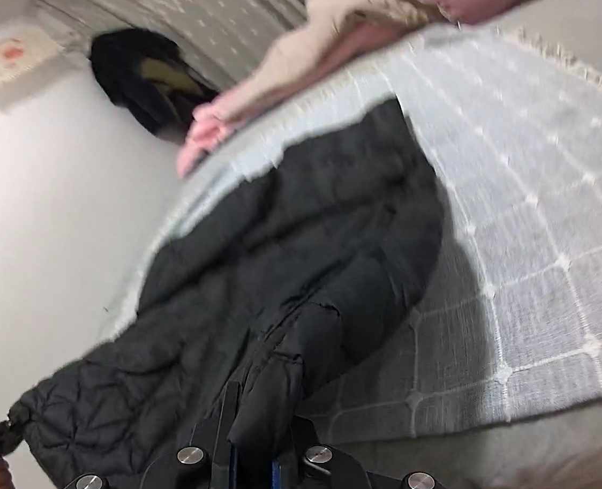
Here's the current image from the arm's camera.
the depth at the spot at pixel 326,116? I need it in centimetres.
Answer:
About 70.8 centimetres.
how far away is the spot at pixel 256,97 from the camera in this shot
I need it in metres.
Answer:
About 1.060 metres.
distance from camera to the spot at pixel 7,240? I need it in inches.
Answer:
About 41.7 inches.
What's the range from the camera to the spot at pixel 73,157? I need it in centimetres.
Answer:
About 155.5 centimetres.
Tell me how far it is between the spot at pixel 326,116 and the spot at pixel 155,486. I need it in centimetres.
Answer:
About 74.6 centimetres.
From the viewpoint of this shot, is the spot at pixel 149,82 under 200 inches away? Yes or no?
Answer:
Yes.
